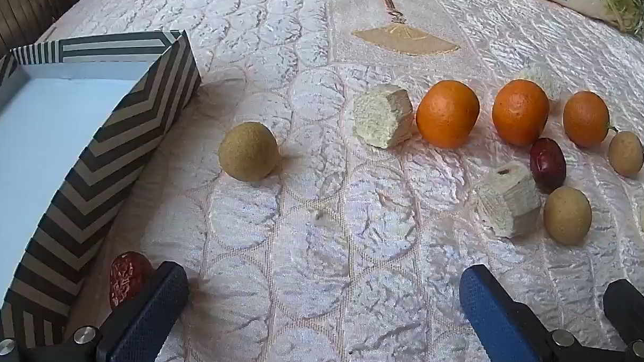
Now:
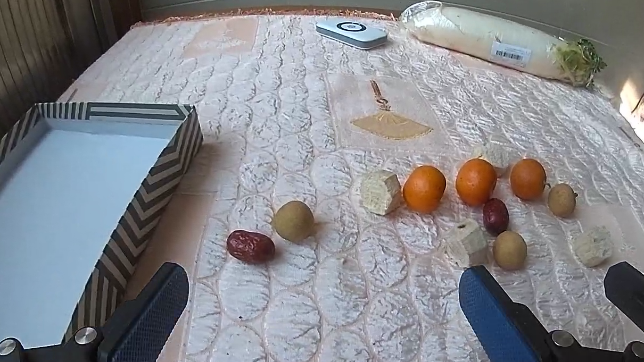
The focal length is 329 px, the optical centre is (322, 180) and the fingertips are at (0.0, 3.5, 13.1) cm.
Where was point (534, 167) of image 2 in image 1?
[595, 103]
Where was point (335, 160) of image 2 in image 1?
[325, 75]
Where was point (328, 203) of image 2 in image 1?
[306, 129]
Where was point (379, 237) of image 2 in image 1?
[376, 180]
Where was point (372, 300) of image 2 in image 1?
[357, 280]
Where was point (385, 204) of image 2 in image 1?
[388, 132]
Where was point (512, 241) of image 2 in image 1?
[574, 202]
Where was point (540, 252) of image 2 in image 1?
[602, 222]
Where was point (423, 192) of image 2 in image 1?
[445, 116]
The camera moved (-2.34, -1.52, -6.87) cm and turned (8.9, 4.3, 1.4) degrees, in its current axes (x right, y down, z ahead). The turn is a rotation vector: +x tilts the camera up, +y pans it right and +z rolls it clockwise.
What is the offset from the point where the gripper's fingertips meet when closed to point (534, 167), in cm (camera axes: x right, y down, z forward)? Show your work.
Same point in image 1: (595, 103)
Lens distortion: too large to triangulate
Depth by eye ≈ 21.7 cm
Right of the camera ≈ 16.5 cm
Down from the camera ≈ -1.0 cm
Offset = (right, down, depth) - fingertips = (16.5, -1.0, 21.7) - (0.0, 3.5, 13.1) = (16.5, -4.5, 8.6) cm
If I closed now, would that point be between the fingertips? no
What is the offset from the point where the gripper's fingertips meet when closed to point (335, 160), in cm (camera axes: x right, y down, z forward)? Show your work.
Same point in image 1: (325, 75)
Lens distortion: small
Corrected for the turn = (325, 75) rotated by (-8.9, -4.3, -1.4) degrees = (299, 129)
Shift in x = 299 - 335 = -36 px
Pixels from centre = 299 - 322 = -23 px
Depth = (focal length × move right - pixels from centre × move ahead) / shift = (329 × (-2.34) - (-23) × (-6.87)) / (-36) = (-769.86 - 158.01) / (-36) = -927.87 / (-36) = 25.8 cm
Right of the camera = (x - centre x) × depth / focal length = (335 - 322) × 25.8 / 329 = 1.0 cm
Down from the camera = (y - centre y) × depth / focal length = (160 - 180) × 25.8 / 329 = -1.6 cm
Offset = (right, down, depth) - fingertips = (1.0, -1.6, 25.8) - (0.0, 3.5, 13.1) = (1.0, -5.1, 12.7) cm
If I closed now, would that point be between the fingertips? no
